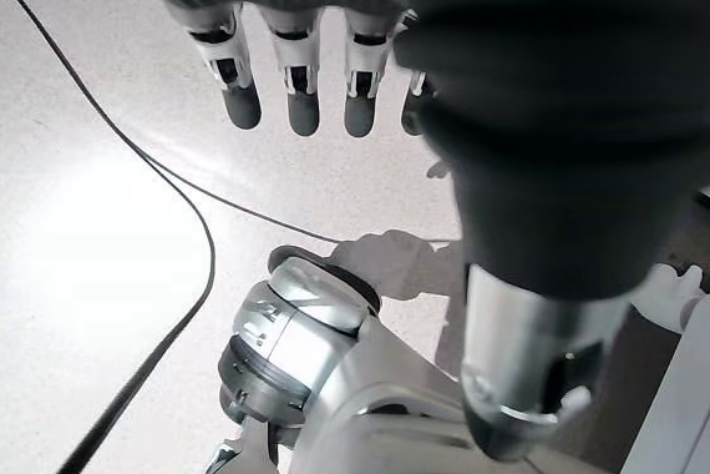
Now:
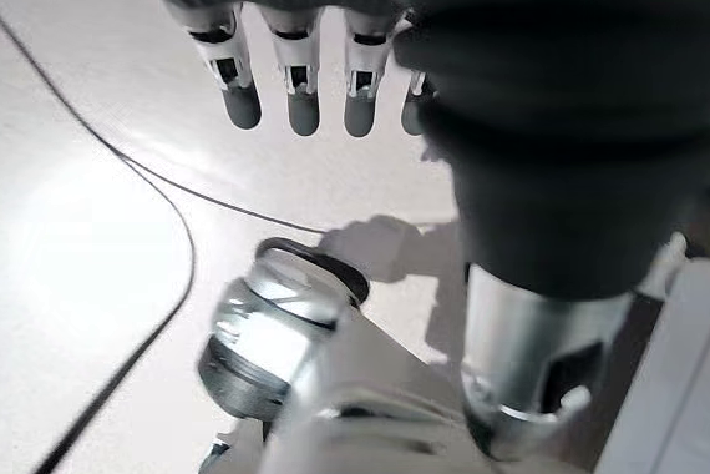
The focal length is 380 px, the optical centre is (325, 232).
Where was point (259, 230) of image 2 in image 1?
[276, 237]
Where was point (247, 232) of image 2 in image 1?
[264, 238]
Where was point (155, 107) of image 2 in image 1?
[180, 112]
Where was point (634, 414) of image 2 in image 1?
[645, 447]
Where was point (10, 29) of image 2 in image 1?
[46, 29]
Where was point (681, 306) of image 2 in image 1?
[697, 338]
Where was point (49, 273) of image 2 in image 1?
[66, 268]
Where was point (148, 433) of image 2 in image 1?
[152, 434]
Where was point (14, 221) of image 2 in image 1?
[36, 215]
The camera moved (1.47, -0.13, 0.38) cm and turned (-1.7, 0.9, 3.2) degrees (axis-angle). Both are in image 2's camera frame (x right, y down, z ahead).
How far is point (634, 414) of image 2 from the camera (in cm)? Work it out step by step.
Match in image 1: (645, 447)
Lens distortion: small
Corrected for the turn = (645, 447) rotated by (1.7, -0.9, -3.2) degrees = (641, 412)
Disparity in x = 641 − 634 = 7 px, too small to triangulate
Depth by eye ≈ 57.6 cm
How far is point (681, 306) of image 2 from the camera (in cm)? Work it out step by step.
Match in image 1: (697, 338)
Lens distortion: small
Corrected for the turn = (697, 338) rotated by (1.7, -0.9, -3.2) degrees = (688, 304)
Disparity in x = 688 − 681 = 7 px, too small to triangulate
Depth by eye ≈ 58.3 cm
